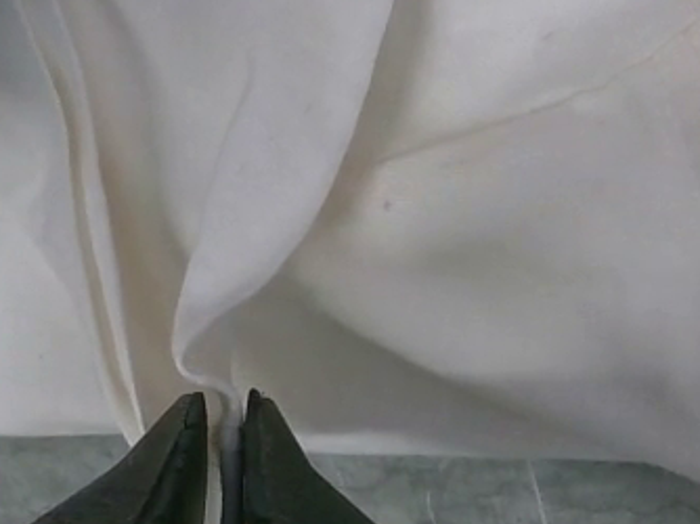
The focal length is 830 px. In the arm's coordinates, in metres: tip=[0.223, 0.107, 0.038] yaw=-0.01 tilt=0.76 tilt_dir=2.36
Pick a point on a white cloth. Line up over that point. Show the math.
White cloth: pixel (384, 122)
Spot straight below the gripper: (229, 411)
Gap right in the image ~ 0.017 m
Gap up in the image ~ 0.050 m
Image right, in the arm's axes = (cos(yaw), sin(yaw)) = (cos(-0.01), sin(-0.01)) = (1.000, -0.010)
Image up, in the arm's axes = (-sin(yaw), cos(yaw)) = (0.010, 1.000)
Move = gap right * image right + gap up * image up = 0.017 * (1.000, -0.010) + 0.050 * (0.010, 1.000) = (0.018, 0.050) m
Goal = tip + move = (0.223, 0.107) + (0.018, 0.050) = (0.241, 0.157) m
Length of the move = sqrt(0.018**2 + 0.050**2) = 0.053 m
Lined up before moving (within 0.02 m)? 0.053 >= 0.02, so no
